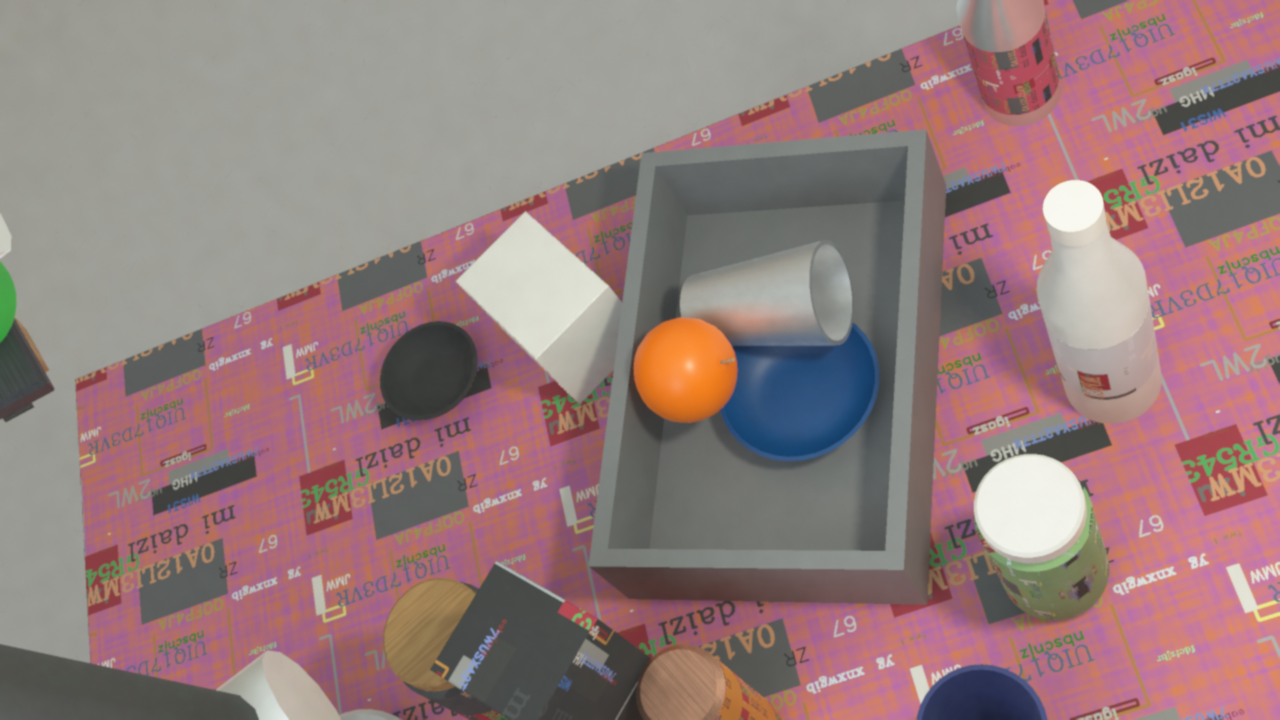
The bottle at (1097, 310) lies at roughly 90.0 cm from the camera.
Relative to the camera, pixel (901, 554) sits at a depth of 96.4 cm.
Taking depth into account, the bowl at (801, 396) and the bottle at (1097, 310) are 25.4 cm apart.
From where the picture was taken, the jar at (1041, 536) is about 88.6 cm away.
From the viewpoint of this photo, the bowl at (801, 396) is 110.4 cm away.
